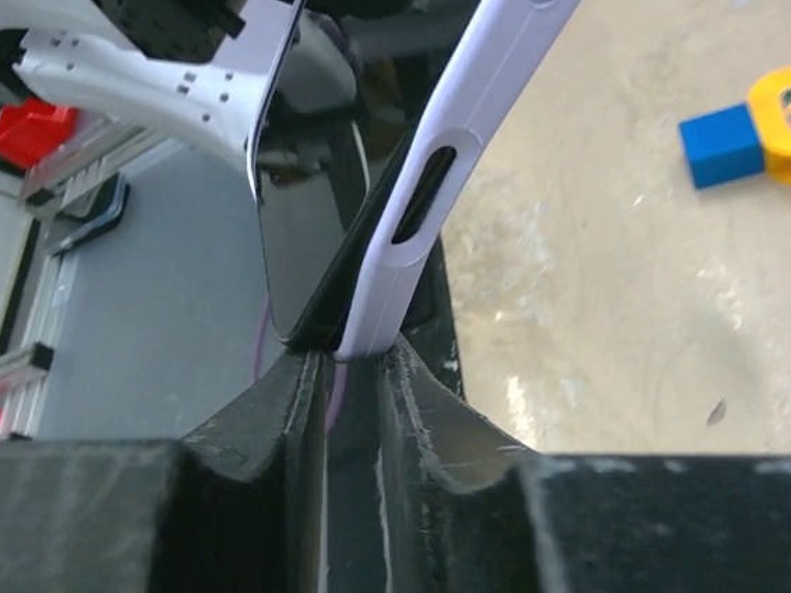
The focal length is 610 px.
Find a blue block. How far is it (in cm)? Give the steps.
Position in the image: (724, 154)
Edges: (712, 113), (731, 180)
Apparent size = sqrt((731 - 712)^2 + (180 - 113)^2) = 70 px
True size: about 4.2 cm
Depth = focal length * true size / apparent size = 610 * 4.2 / 70 = 36.6 cm
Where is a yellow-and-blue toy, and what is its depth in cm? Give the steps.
Position in the image: (777, 136)
Edges: (763, 77), (768, 174)
Apparent size = sqrt((768 - 763)^2 + (174 - 77)^2) = 97 px
True size: about 5.7 cm
Depth = focal length * true size / apparent size = 610 * 5.7 / 97 = 35.8 cm
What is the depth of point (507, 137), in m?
0.49
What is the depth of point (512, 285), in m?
0.42
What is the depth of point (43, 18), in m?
0.34
